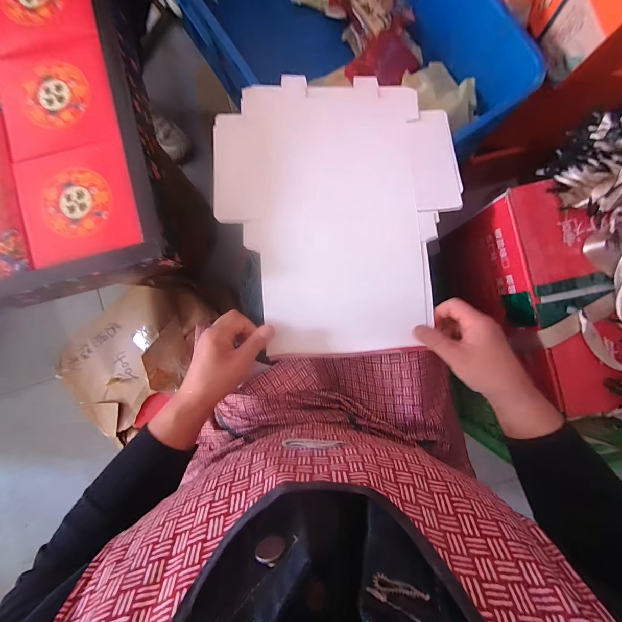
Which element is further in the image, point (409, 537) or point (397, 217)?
point (397, 217)

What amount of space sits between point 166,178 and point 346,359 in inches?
17.70

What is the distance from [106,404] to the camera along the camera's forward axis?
63.4cm

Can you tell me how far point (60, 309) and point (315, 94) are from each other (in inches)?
41.33

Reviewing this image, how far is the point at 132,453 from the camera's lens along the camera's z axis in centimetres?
28.7

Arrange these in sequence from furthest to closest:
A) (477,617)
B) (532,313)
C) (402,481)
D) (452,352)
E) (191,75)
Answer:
(191,75), (532,313), (452,352), (402,481), (477,617)

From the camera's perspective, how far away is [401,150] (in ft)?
1.225

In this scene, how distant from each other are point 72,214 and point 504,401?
49.7cm

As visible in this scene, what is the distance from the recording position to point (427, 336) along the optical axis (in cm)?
31.2

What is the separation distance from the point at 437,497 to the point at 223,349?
0.736ft

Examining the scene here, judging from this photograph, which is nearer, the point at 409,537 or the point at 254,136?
the point at 409,537

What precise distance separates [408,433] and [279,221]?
1.019ft

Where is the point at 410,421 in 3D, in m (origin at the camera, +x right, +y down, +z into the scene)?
(0.123, 0.136, 0.359)

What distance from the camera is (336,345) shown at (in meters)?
0.358

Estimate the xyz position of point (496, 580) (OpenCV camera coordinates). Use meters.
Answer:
(0.094, 0.136, 0.147)

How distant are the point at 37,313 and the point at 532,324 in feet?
4.041

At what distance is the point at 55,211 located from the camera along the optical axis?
12.70 inches

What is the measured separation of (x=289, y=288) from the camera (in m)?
0.357

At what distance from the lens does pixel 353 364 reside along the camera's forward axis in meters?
0.380

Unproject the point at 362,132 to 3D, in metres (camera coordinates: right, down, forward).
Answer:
(0.067, -0.233, 0.379)

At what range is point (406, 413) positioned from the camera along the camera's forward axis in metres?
0.357

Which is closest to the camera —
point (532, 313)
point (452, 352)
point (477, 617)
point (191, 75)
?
point (477, 617)
